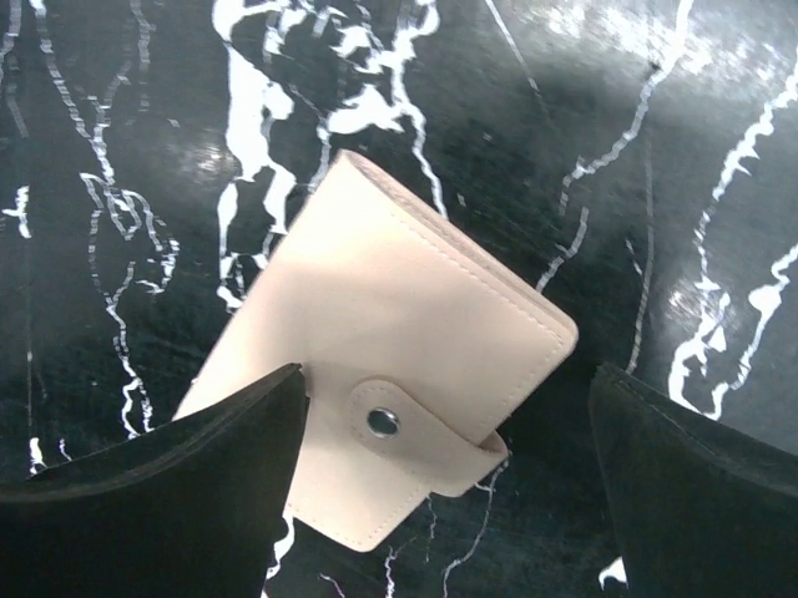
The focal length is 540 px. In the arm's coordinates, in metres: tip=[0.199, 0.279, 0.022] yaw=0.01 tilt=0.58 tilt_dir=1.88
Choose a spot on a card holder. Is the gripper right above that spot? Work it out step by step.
Card holder: pixel (424, 339)
Spot straight below the gripper: (446, 373)
Offset right in the image: about -0.004 m
Offset up in the image: about 0.013 m
Image right, in the arm's axes = (cos(yaw), sin(yaw)) = (cos(0.01), sin(0.01)) = (1.000, 0.010)
Image up, in the arm's axes = (-sin(yaw), cos(yaw)) = (-0.010, 1.000)
Move = offset right * image right + offset up * image up = -0.004 * (1.000, 0.010) + 0.013 * (-0.010, 1.000) = (-0.004, 0.013) m
Target = tip + move = (0.199, 0.279) + (-0.004, 0.013) = (0.195, 0.292) m
Length of the move = sqrt((-0.004)^2 + 0.013^2) = 0.014 m
Lined up (within 0.02 m)? 0.014 < 0.02, so yes
